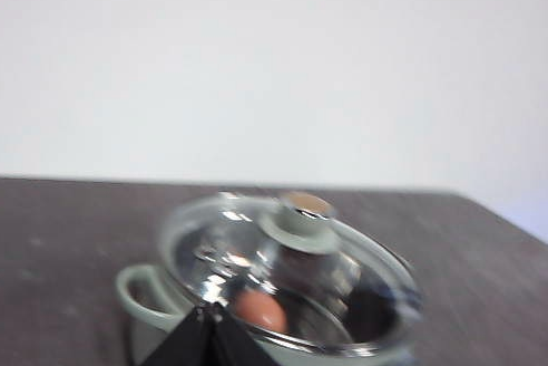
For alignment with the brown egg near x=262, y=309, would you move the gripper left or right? Right.
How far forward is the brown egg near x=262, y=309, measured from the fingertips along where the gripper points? 0.285 m.
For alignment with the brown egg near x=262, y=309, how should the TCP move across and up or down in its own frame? 0.049 m right, 0.169 m down.
